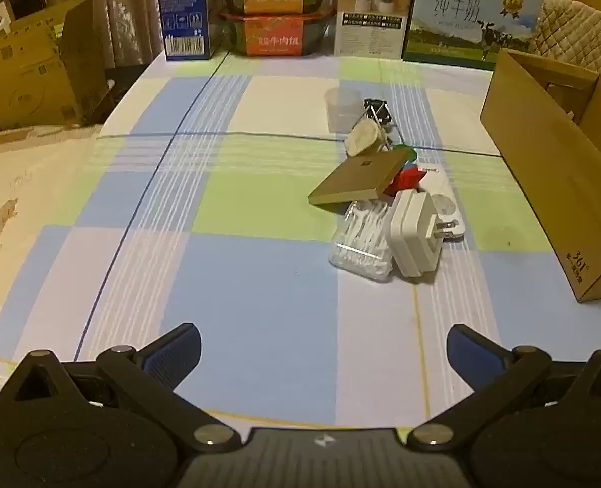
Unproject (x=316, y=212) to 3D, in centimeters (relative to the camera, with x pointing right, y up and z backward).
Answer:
(1.6, 3.3, -39.1)

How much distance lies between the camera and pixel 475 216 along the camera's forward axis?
0.391 metres

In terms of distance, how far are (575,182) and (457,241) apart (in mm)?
146

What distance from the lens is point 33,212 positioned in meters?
0.762

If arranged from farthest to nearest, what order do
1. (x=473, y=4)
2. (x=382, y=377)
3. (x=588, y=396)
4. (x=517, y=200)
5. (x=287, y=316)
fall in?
(x=473, y=4), (x=517, y=200), (x=287, y=316), (x=382, y=377), (x=588, y=396)

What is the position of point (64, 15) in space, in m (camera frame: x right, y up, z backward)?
(-0.733, 0.680, -0.814)

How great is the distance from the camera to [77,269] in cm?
33.6

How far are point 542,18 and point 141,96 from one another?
0.850 m

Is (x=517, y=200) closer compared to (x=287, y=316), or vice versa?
(x=287, y=316)

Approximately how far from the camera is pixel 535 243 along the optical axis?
0.365 meters

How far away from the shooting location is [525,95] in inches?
15.02

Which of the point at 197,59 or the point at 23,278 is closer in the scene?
the point at 23,278

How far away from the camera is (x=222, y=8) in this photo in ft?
1.859

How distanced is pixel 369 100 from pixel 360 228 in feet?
0.841

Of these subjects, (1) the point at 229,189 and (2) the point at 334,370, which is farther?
(1) the point at 229,189

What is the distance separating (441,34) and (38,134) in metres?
1.204

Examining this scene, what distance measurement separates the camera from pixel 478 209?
0.399 m

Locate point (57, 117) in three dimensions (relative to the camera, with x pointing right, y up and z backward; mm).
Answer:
(-835, 420, -1035)

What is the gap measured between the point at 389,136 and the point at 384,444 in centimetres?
47.1

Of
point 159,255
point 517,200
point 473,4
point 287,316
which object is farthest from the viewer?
point 473,4

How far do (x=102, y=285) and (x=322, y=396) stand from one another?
0.747ft

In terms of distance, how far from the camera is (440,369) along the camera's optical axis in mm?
279

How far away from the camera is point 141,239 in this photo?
1.193ft
